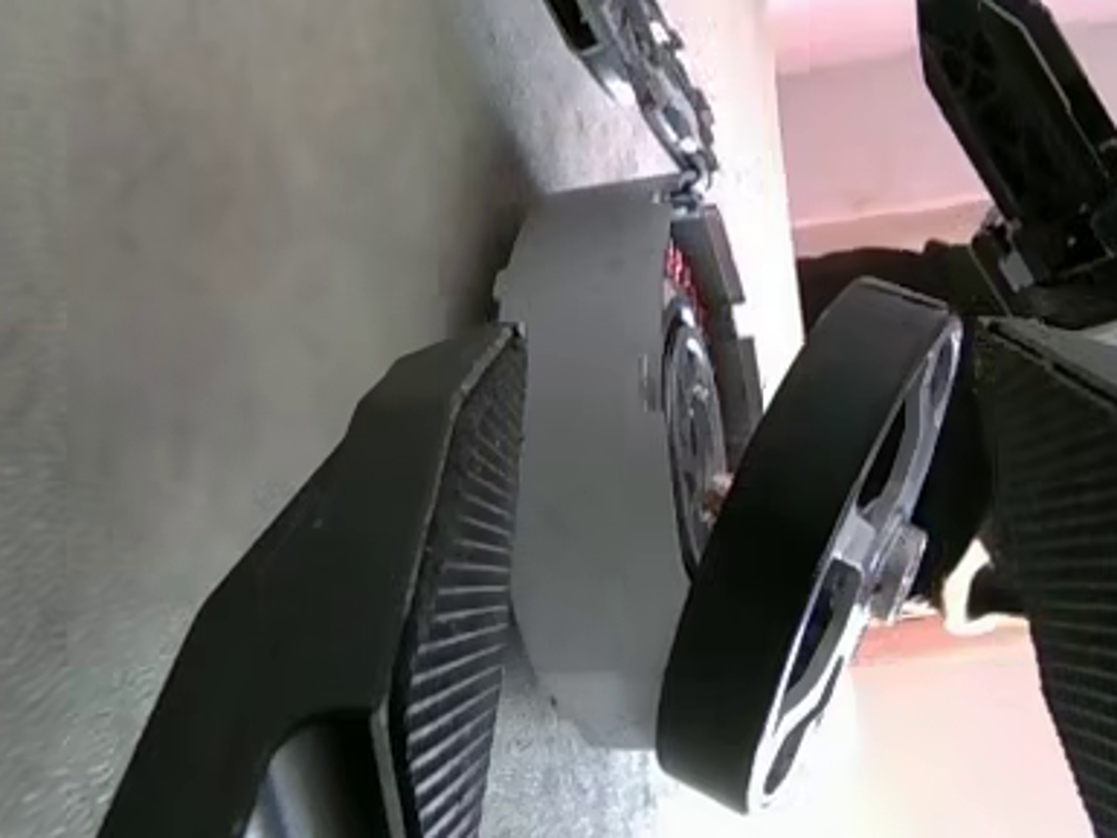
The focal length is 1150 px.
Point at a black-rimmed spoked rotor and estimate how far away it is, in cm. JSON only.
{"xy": [822, 558], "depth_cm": 14.7}
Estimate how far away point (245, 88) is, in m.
0.123
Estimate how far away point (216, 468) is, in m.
0.107
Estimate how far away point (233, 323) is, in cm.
11.4
